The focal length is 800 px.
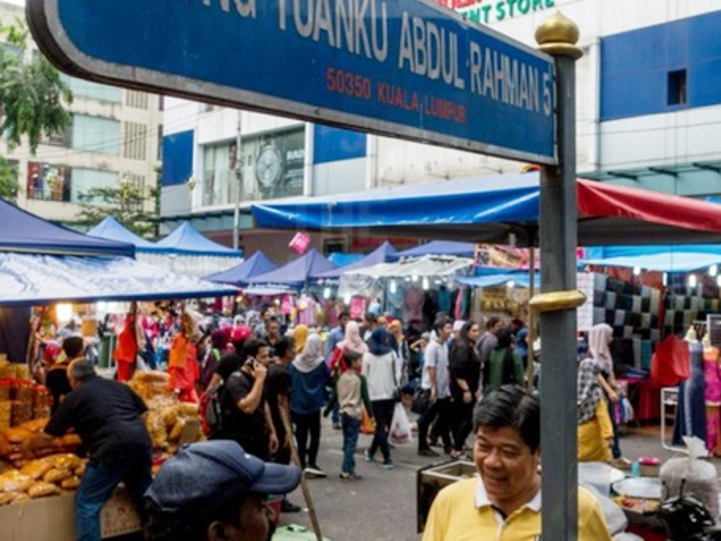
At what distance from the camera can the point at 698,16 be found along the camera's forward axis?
18.5 meters

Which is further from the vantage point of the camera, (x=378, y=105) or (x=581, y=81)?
(x=581, y=81)

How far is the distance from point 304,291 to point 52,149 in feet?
99.4

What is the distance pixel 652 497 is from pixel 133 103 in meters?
47.3

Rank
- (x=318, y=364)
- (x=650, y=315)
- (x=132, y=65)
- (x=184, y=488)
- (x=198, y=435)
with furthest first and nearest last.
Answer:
1. (x=650, y=315)
2. (x=318, y=364)
3. (x=198, y=435)
4. (x=184, y=488)
5. (x=132, y=65)

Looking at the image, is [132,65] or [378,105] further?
[378,105]

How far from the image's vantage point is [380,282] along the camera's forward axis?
1996 centimetres

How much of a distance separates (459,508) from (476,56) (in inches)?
67.6

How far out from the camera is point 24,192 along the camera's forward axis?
4487 cm

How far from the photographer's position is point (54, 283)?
7.45 m

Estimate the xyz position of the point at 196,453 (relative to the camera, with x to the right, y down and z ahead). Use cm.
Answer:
(-40, 45, 205)

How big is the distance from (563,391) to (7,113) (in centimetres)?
1758

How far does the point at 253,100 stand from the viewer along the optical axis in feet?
4.32

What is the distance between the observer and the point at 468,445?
12.0 meters

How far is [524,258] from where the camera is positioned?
16185mm

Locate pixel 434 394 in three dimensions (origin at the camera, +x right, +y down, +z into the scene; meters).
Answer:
(1.04, 1.73, 11.26)

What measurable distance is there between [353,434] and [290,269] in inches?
412

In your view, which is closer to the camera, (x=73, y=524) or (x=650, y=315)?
(x=73, y=524)

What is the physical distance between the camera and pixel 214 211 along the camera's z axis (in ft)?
113

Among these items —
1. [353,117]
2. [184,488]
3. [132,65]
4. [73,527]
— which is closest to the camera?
[132,65]

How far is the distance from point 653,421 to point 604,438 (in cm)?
743

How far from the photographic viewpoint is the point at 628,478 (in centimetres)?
511

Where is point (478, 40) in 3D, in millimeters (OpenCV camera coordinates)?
(255, -498, 1708)
